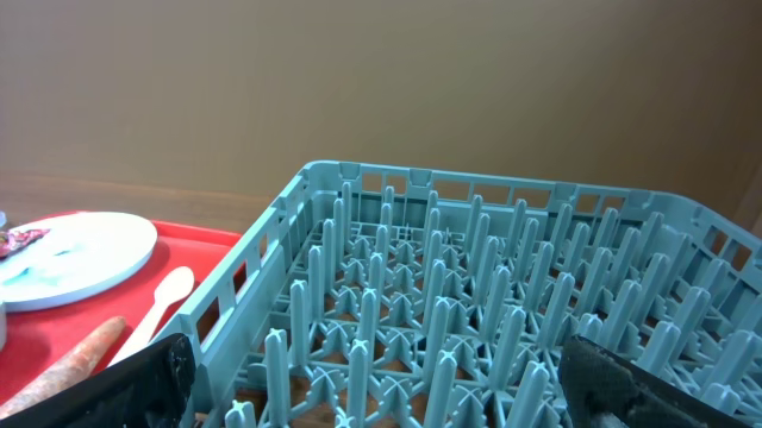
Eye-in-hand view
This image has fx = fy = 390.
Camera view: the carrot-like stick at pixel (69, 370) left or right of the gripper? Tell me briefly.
To reach the carrot-like stick at pixel (69, 370), the hand has to go left.
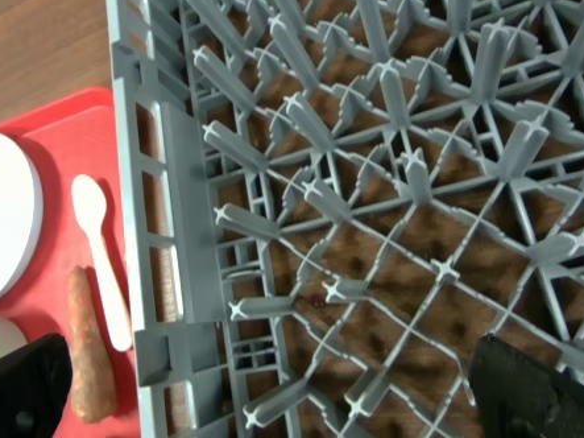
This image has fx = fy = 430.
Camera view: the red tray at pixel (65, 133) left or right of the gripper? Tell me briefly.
To reach the red tray at pixel (65, 133), the hand has to go left.
